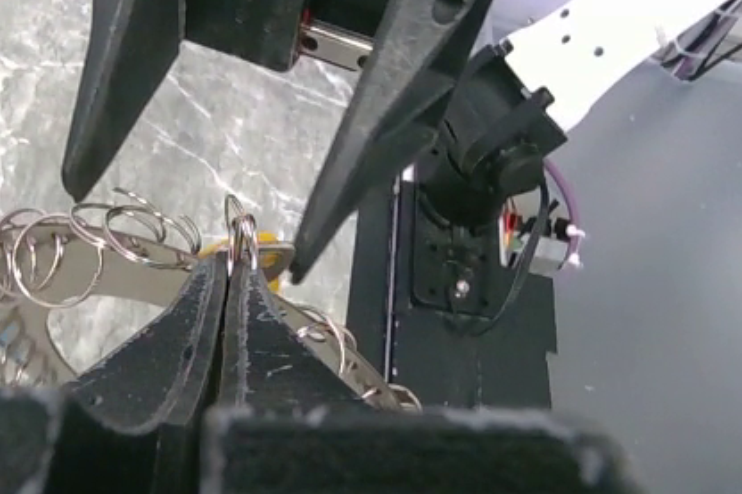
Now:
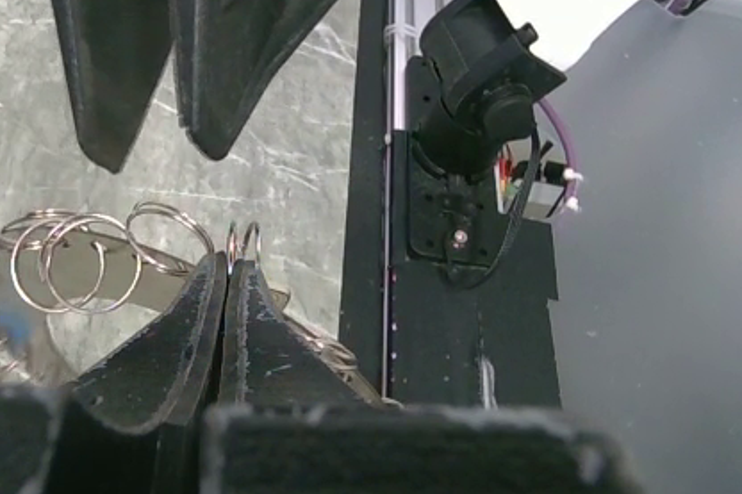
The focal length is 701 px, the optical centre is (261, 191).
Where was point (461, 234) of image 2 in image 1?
[463, 284]
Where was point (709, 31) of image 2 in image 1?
[713, 97]
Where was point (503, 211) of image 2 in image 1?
[506, 264]
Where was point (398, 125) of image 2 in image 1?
[407, 177]
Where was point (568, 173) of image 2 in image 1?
[570, 230]
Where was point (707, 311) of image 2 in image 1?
[705, 371]
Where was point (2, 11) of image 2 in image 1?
[34, 54]
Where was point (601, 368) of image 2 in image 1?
[598, 422]
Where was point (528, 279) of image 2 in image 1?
[528, 331]
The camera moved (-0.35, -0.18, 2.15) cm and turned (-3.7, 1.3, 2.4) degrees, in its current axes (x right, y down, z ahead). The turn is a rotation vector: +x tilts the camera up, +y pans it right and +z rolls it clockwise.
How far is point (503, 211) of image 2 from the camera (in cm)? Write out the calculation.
Match in image 1: (506, 264)
Lens distortion: small
Corrected for the turn = (506, 264) rotated by (3.7, -1.3, -2.4) degrees = (489, 208)
Disparity in x = 489 - 503 = -14 px
Pixels from centre = 489 - 261 = 228 px
Depth = (focal length * move right - pixels from centre * move ahead) / disparity = (701 * (-0.35) - 228 * 2.15) / (-14) = (-245.35 - 490.2) / (-14) = -735.55 / (-14) = 52.5 cm
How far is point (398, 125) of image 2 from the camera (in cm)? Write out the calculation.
Match in image 1: (407, 177)
Lens distortion: small
Corrected for the turn = (407, 177) rotated by (3.7, -1.3, -2.4) degrees = (389, 126)
Disparity in x = 389 - 398 = -9 px, too small to triangulate
Estimated depth: about 57.2 cm
